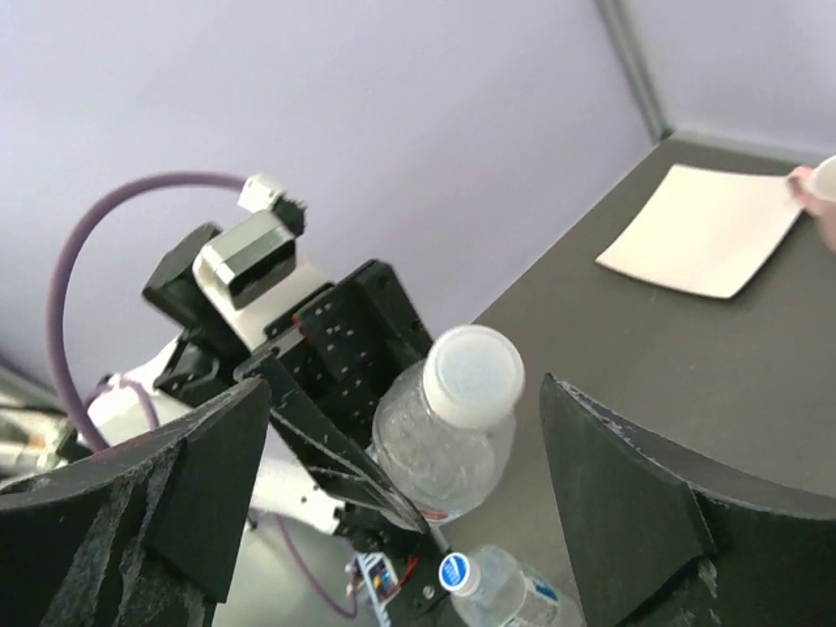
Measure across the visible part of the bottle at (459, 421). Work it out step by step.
Physical size ≈ 6.6 cm
Opposite edges: (408, 368), (504, 467)
Size in pixels = √((504 - 408)² + (467 - 368)²) = 138 px
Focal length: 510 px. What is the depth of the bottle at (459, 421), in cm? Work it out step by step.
Depth = focal length · physical size / size in pixels = 510 · 6.6 / 138 = 24.4 cm
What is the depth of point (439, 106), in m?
0.77
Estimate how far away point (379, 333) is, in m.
0.31
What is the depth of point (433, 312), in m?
0.92
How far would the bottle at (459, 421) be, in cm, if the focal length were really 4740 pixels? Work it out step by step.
Depth = focal length · physical size / size in pixels = 4740 · 6.6 / 138 = 226.7 cm
